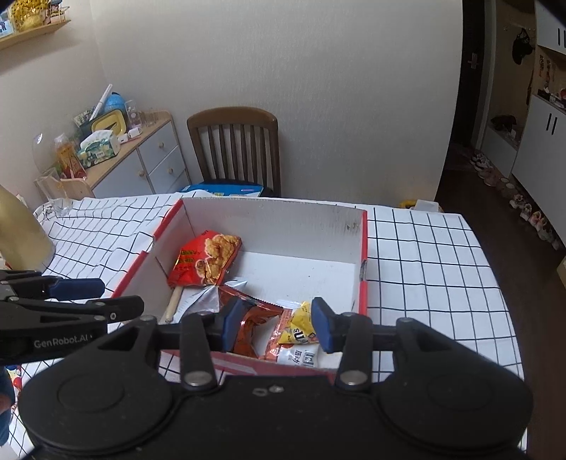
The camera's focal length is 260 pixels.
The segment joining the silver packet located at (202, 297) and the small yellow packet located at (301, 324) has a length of 143 millimeters.
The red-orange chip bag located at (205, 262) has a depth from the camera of 360 millimeters.
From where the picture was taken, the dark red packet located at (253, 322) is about 298 millimeters away.
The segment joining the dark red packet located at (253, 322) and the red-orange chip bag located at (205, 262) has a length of 116 millimeters.
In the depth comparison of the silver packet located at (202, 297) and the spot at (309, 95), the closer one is the silver packet located at (202, 297).
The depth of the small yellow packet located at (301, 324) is 276 millimeters.
